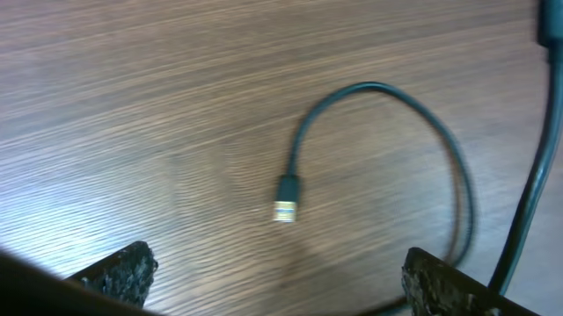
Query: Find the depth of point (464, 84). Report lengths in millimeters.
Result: 242 mm
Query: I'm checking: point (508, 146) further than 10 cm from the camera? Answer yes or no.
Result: Yes
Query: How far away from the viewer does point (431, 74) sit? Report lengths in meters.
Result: 0.241 m
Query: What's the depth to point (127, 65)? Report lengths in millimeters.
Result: 212 mm
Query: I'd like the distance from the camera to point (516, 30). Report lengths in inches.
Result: 10.5 in
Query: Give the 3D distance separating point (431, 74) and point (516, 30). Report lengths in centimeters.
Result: 11.0 cm
